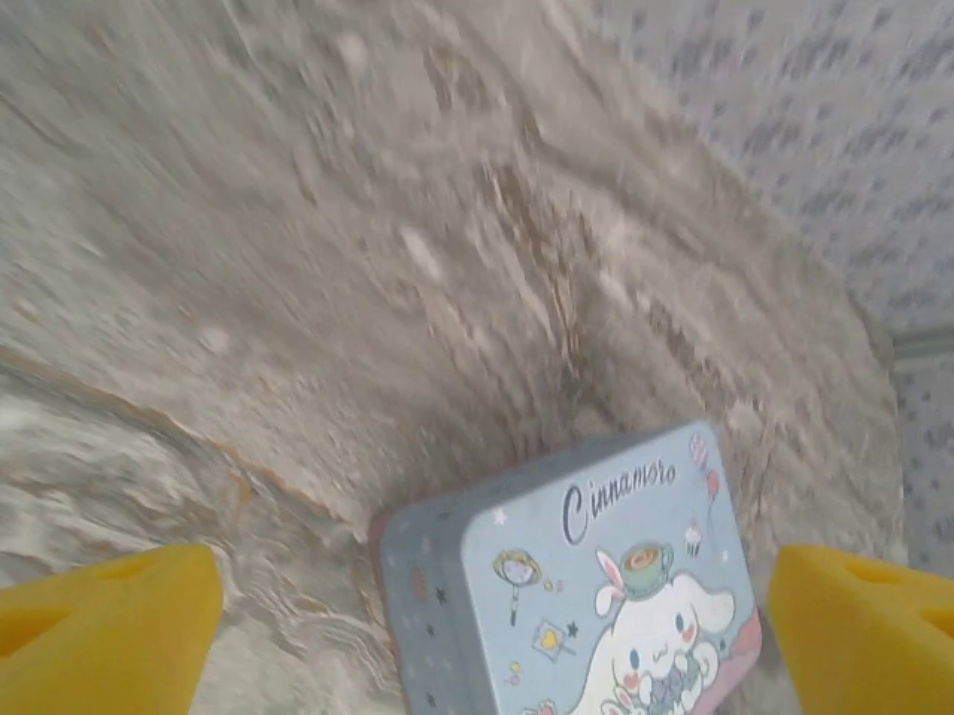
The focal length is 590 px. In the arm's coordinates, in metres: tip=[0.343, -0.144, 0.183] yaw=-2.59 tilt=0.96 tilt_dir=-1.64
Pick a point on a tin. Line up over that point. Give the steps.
Tin: pixel (596, 596)
Going straight down, the gripper lands at: (207, 546)
Gap right in the picture ≈ 0.131 m
Gap up in the picture ≈ -0.020 m
Picture right, in the arm's axes = (cos(yaw), sin(yaw)) = (cos(-2.59), sin(-2.59)) = (-0.852, -0.524)
Picture up, in the arm's axes = (-sin(yaw), cos(yaw)) = (0.524, -0.852)
Move = gap right · picture right + gap up · picture up = 0.131 · (-0.852, -0.524) + (-0.020) · (0.524, -0.852) = (-0.122, -0.052) m
Goal = tip + move = (0.343, -0.144) + (-0.122, -0.052) = (0.221, -0.196) m
Length of the move = √((-0.122)² + (-0.052)²) = 0.133 m
Lined up already (within 0.02 m)? 0.133 ≥ 0.02, so no
